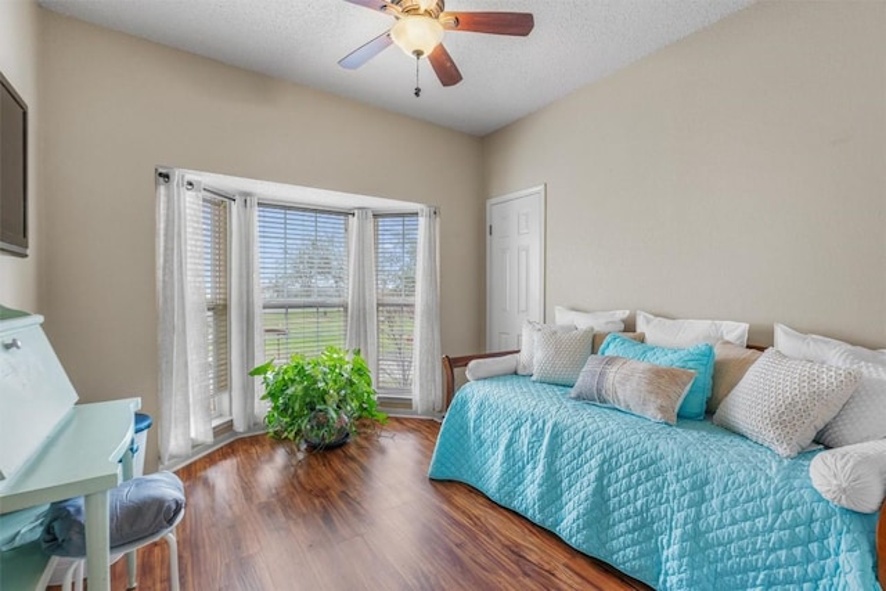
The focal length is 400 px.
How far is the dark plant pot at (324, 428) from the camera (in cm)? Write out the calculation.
Endpoints: (305, 432), (351, 431)
Actual size ≈ 32.9 cm
Size in pixels = √((351 − 305)² + (432 − 431)²) = 46 px
Depth = focal length × actual size / size in pixels = 400 × 32.9 / 46 = 286.1 cm
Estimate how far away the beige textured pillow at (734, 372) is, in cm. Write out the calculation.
Endpoints: (763, 348), (710, 414)
Actual size ≈ 39.6 cm
Size in pixels = √((763 − 710)² + (414 − 348)²) = 85 px
Depth = focal length × actual size / size in pixels = 400 × 39.6 / 85 = 186.4 cm
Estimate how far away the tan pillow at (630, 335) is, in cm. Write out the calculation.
Endpoints: (591, 341), (644, 341)
Actual size ≈ 32.5 cm
Size in pixels = 644 − 591 = 53 px
Depth = focal length × actual size / size in pixels = 400 × 32.5 / 53 = 245.3 cm
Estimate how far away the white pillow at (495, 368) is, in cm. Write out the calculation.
Endpoints: (465, 371), (518, 362)
Actual size ≈ 35.5 cm
Size in pixels = √((518 − 465)² + (371 − 362)²) = 54 px
Depth = focal length × actual size / size in pixels = 400 × 35.5 / 54 = 263.0 cm
